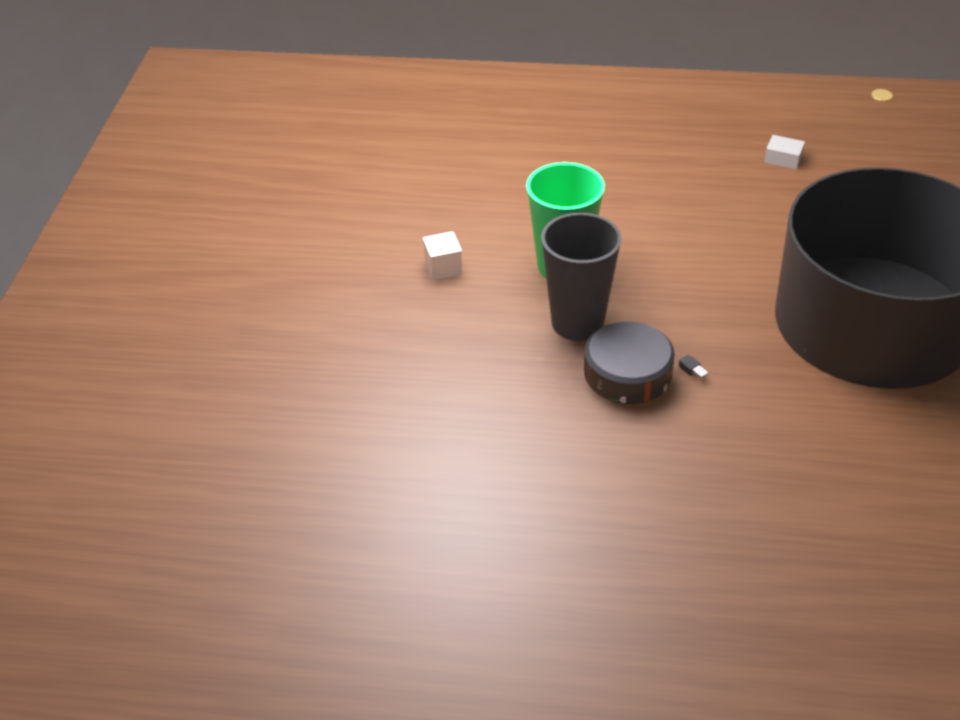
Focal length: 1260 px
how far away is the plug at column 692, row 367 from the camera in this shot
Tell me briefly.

Around 1.2 m.

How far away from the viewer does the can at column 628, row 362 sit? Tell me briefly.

Somewhere near 1.2 m.

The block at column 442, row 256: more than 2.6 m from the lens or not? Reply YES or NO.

NO

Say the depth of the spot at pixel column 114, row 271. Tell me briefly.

Close to 1.3 m.

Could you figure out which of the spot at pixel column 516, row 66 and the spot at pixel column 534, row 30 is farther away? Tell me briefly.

It's the spot at pixel column 534, row 30.

